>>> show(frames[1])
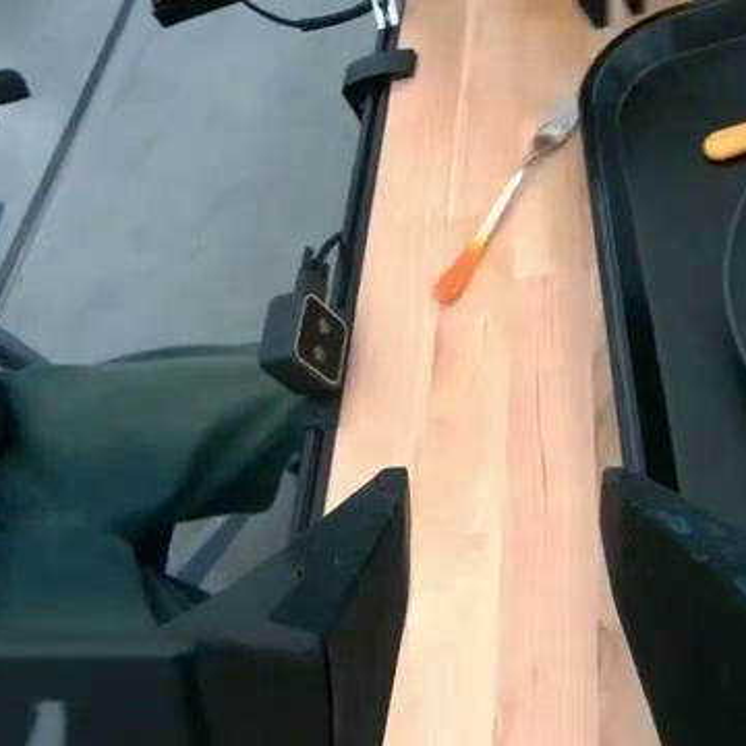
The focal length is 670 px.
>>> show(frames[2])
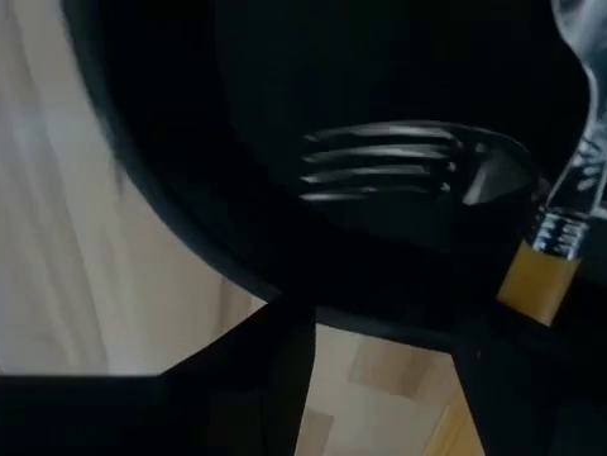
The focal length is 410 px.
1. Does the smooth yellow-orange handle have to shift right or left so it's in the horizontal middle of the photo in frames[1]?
Left.
